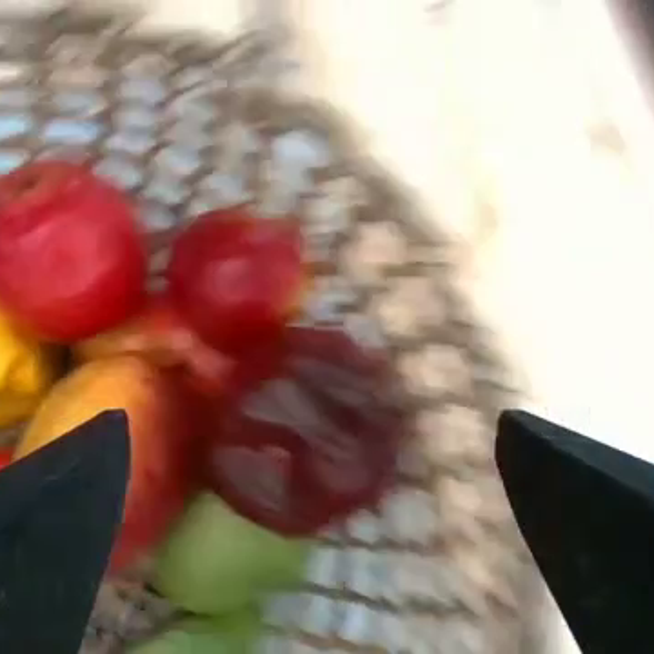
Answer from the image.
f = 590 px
The forward offset of the red apple at [59, 244] from the gripper's fingertips along the approach axis is 136 mm.
To line up with the red apple at [59, 244], the gripper must shift left.
